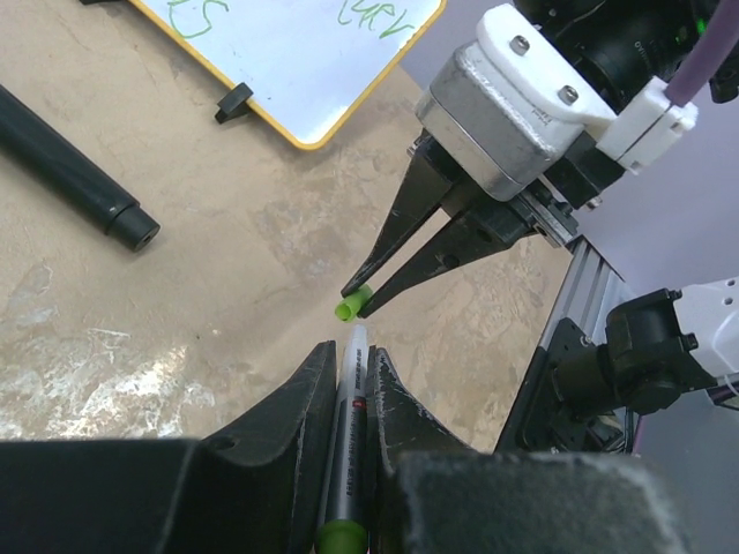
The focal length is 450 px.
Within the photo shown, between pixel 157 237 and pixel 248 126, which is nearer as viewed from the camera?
pixel 157 237

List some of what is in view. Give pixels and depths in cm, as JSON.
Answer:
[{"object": "small black clip", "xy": [233, 103], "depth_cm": 38.8}, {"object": "grey marker", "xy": [346, 439], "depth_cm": 10.4}]

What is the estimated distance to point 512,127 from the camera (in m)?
0.121

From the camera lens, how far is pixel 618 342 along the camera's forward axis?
401 millimetres

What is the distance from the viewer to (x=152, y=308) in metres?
0.297

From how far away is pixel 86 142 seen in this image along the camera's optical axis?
32.5 cm

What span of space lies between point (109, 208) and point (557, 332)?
46.4 cm

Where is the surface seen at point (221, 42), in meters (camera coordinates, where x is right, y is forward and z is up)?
(-0.139, 0.398, 0.213)

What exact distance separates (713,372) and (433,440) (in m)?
0.379

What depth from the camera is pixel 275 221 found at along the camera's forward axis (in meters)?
0.387

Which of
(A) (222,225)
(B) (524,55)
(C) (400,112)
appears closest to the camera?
(B) (524,55)

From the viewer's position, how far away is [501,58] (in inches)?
4.67

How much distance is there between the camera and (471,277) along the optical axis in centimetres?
50.1

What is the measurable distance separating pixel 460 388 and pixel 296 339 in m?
0.164

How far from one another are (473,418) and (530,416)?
6.4cm

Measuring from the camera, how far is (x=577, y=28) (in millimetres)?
201

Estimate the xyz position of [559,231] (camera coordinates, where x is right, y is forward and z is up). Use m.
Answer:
(0.074, 0.183, 0.020)

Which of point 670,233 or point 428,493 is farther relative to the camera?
point 670,233
